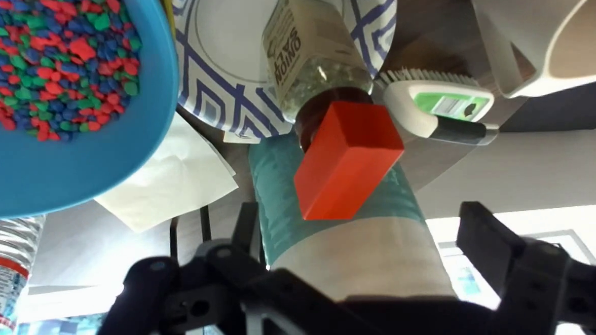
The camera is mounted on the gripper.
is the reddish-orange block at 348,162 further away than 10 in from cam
No.
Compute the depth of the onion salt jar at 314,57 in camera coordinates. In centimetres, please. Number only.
19.4
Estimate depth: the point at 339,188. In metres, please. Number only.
0.178
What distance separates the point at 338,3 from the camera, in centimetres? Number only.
24.8
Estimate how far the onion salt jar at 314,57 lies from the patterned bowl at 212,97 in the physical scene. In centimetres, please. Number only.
9.6
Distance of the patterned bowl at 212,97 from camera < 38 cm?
Yes.
